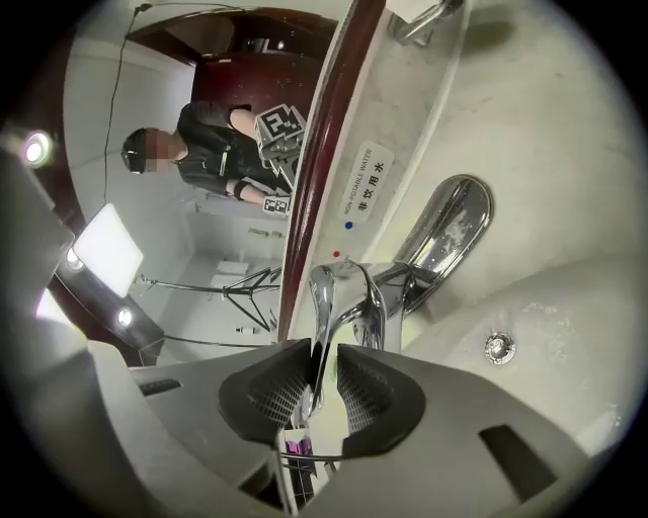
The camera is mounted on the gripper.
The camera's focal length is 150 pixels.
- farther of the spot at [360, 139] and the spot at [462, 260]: the spot at [360, 139]
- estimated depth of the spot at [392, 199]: 7.4 inches
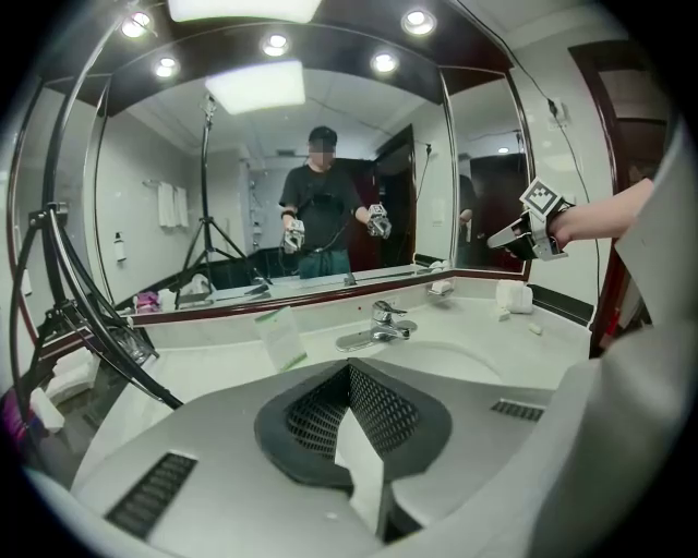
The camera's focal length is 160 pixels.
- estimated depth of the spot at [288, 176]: 39.9 inches
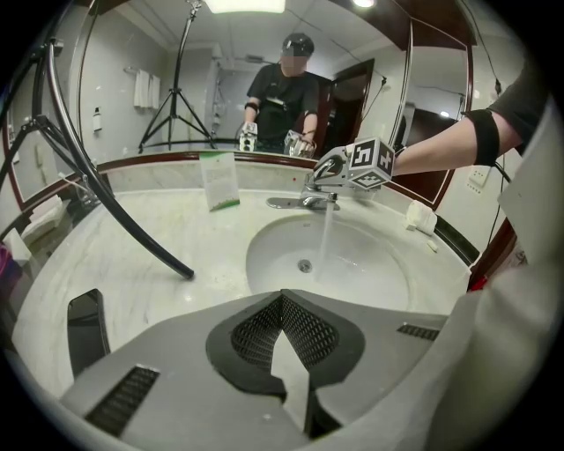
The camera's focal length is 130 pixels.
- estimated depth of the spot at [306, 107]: 31.2 inches
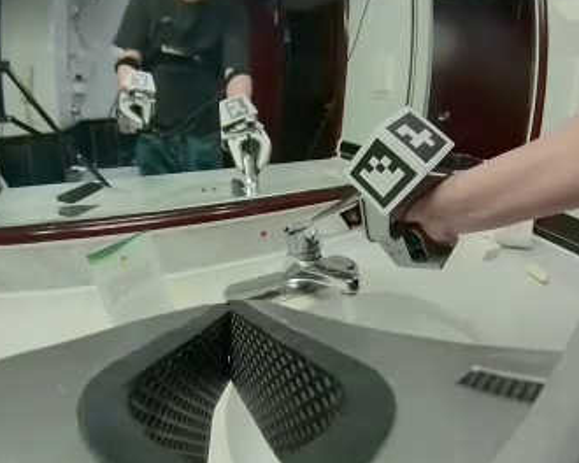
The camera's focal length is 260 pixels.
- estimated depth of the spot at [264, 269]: 20.1 inches
